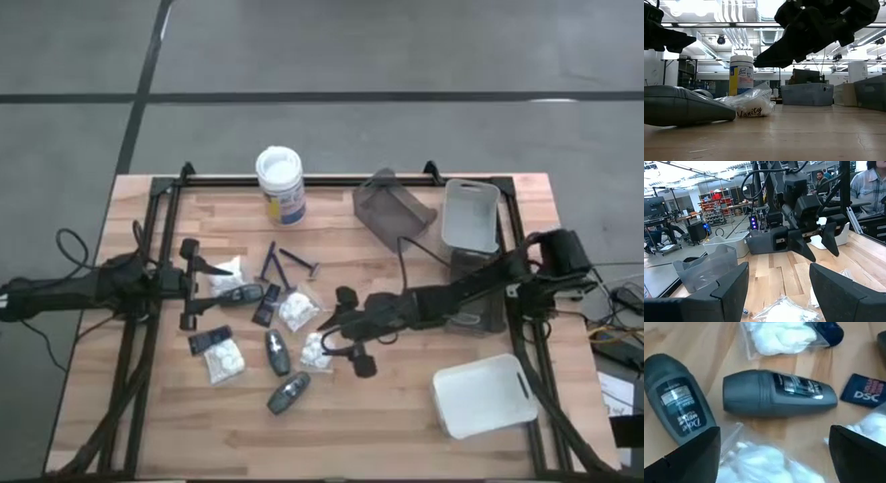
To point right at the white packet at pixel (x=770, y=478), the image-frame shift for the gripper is down.
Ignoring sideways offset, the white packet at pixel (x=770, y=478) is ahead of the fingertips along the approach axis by 5.5 centimetres.
